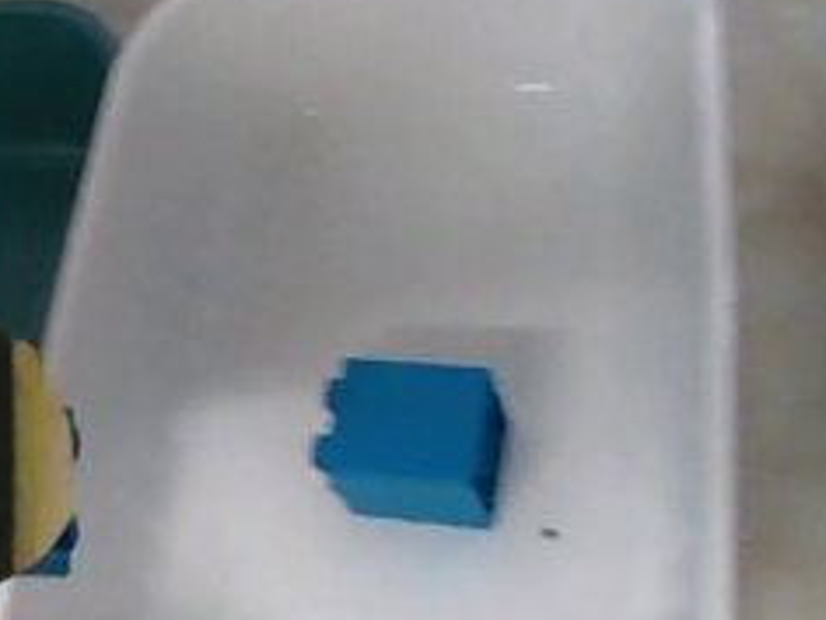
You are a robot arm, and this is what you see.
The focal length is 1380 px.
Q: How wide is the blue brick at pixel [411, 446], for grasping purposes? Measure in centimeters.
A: 4.3 centimeters
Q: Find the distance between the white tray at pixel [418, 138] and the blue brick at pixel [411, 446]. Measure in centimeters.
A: 12.0 centimeters
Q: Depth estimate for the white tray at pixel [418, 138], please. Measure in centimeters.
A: 42.0 centimeters
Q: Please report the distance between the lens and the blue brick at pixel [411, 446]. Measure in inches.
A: 13.4 inches
